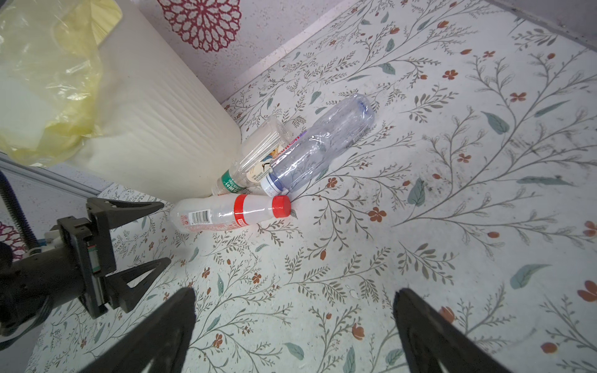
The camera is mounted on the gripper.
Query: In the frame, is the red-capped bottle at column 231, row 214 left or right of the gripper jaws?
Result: Left
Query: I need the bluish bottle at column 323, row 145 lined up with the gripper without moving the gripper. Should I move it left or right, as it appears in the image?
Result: Left
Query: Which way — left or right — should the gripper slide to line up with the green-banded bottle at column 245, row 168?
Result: Left
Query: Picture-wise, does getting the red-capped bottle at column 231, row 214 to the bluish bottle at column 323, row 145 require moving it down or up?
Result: Up
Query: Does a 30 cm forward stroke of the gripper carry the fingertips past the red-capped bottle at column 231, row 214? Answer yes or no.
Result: Yes
